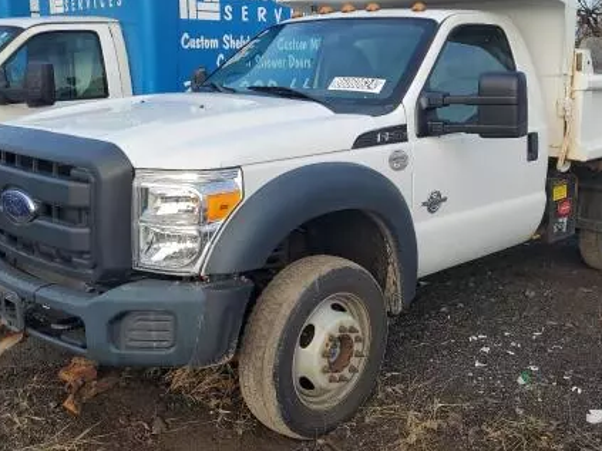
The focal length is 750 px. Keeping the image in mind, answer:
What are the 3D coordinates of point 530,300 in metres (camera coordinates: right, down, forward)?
(1.67, 0.55, 5.40)

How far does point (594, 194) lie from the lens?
18.9 feet

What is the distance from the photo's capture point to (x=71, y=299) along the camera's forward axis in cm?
316

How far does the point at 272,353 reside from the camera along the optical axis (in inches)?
129

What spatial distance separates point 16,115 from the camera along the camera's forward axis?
6174mm

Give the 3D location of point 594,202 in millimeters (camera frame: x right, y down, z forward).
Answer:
(2310, -178, 5778)

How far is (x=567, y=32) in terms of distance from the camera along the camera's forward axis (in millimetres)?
4703

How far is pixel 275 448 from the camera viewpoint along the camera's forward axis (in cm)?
353

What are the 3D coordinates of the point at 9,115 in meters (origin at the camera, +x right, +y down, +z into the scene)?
(-2.31, -0.87, 6.15)

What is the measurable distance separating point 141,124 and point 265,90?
1.13 m

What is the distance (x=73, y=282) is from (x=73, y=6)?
16.6 feet

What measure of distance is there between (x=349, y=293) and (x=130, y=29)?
4054 millimetres

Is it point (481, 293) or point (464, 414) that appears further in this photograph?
point (481, 293)

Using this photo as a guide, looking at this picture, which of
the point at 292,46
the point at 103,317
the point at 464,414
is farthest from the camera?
the point at 292,46

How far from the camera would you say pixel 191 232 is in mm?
3061

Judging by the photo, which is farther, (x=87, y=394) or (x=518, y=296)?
(x=518, y=296)

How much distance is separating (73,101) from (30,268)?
3.20m

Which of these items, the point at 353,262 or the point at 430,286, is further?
the point at 430,286

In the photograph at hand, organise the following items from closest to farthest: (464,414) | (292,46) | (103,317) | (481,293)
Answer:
(103,317), (464,414), (292,46), (481,293)

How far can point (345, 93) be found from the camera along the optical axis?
4070 millimetres

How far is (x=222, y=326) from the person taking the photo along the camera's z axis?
312cm

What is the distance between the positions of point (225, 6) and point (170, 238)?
4369 mm

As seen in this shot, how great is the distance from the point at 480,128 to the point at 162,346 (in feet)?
6.15
